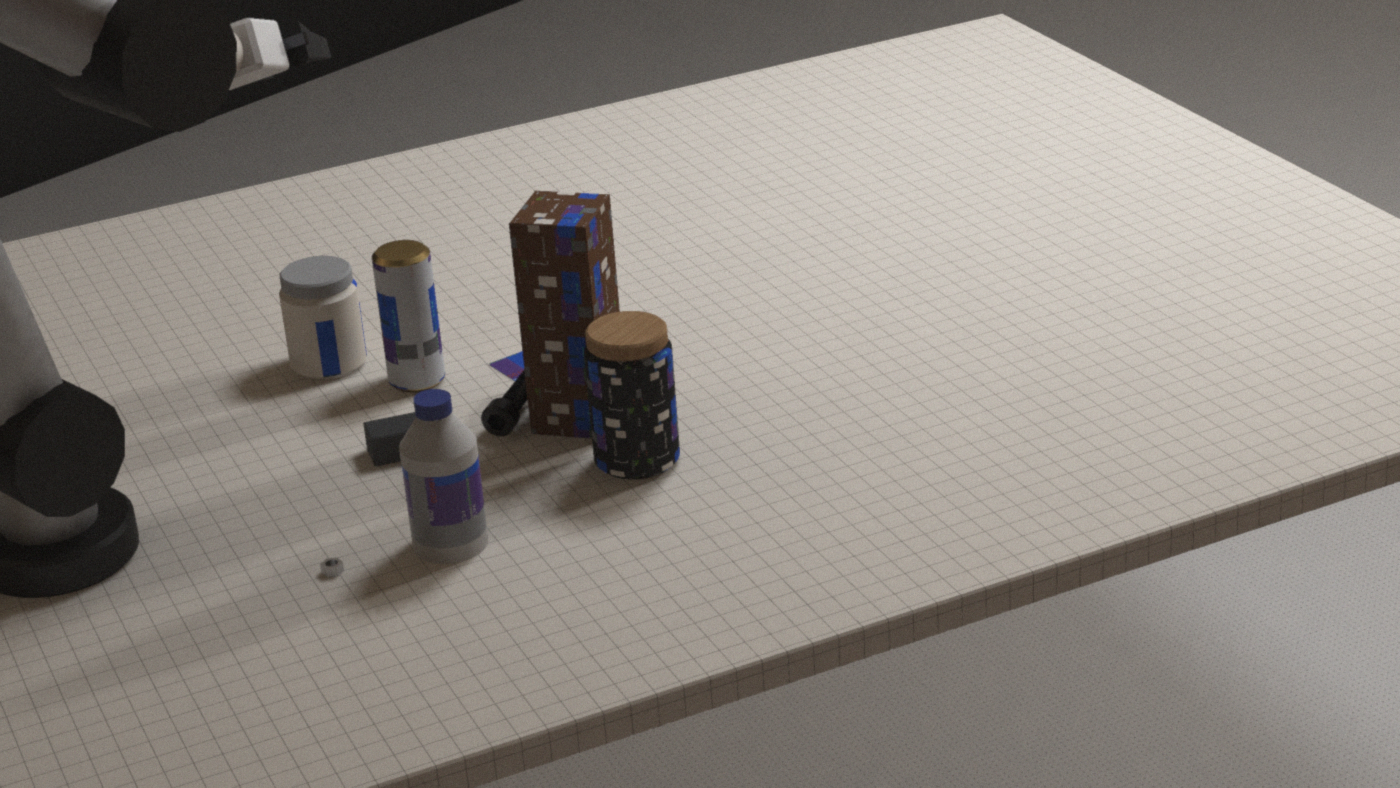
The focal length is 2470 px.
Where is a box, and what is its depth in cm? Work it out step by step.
Position in the image: (561, 300)
Endpoints: (557, 192), (578, 437)
Apparent size = √((578 - 557)² + (437 - 192)²) = 246 px
Actual size ≈ 21.7 cm
Distance from the camera = focal length · actual size / apparent size = 2470 · 21.7 / 246 = 217.9 cm
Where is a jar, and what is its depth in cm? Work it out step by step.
Position in the image: (322, 317)
Endpoints: (313, 257), (331, 378)
Apparent size = √((331 - 313)² + (378 - 257)²) = 122 px
Actual size ≈ 11.3 cm
Distance from the camera = focal length · actual size / apparent size = 2470 · 11.3 / 122 = 228.8 cm
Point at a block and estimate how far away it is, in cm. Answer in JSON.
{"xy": [386, 437], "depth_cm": 214.1}
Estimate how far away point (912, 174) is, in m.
2.649
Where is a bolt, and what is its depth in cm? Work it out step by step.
Position in the image: (505, 409)
Endpoints: (487, 430), (526, 391)
Apparent size = √((526 - 487)² + (430 - 391)²) = 55 px
Actual size ≈ 5.1 cm
Distance from the camera = focal length · actual size / apparent size = 2470 · 5.1 / 55 = 229.0 cm
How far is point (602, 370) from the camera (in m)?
2.055
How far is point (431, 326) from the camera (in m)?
2.248
